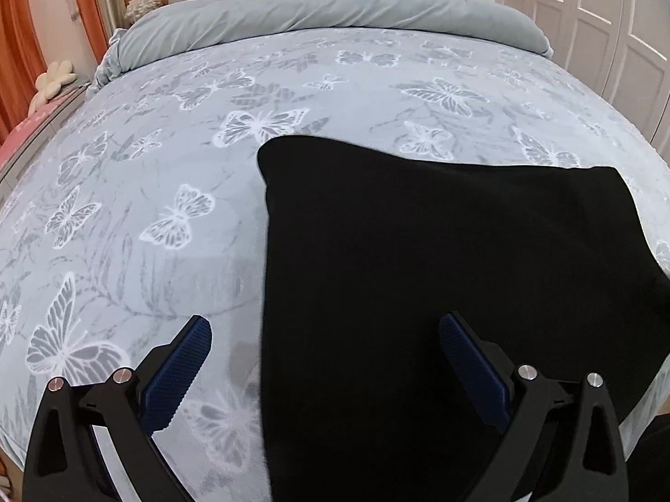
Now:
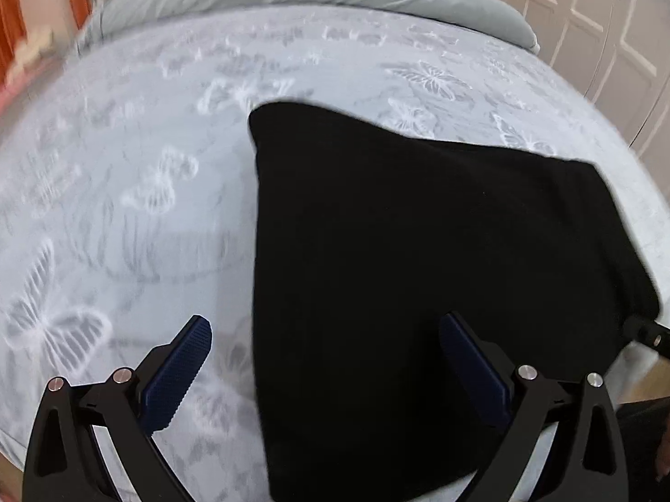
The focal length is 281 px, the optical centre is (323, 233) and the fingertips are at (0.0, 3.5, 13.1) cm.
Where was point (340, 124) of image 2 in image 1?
[350, 155]
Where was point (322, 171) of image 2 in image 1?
[334, 205]
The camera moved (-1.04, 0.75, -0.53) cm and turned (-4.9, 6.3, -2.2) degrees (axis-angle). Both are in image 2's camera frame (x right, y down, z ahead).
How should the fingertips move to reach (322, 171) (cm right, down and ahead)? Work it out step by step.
Same point in image 1: (334, 205)
Lens distortion: small
Without the rotation = (334, 205) rotated by (4.9, -6.3, 2.2) degrees = (305, 180)
Shift in x = 305 - 322 = -17 px
Pixels from centre = 305 - 323 = -18 px
Depth = (focal length · move right - pixels from centre · move ahead) / shift = (281 · (-1.04) - (-18) · (-0.53)) / (-17) = (-292.24 - 9.54) / (-17) = -301.78 / (-17) = 17.8 cm
Right of the camera = (x - centre x) · depth / focal length = (322 - 323) · 17.8 / 281 = -0.1 cm
Down from the camera = (y - centre y) · depth / focal length = (171 - 233) · 17.8 / 281 = -3.9 cm
Offset = (right, down, depth) - fingertips = (-0.1, -3.9, 17.8) - (0.0, 3.5, 13.1) = (-0.1, -7.4, 4.7) cm
Between the fingers? no
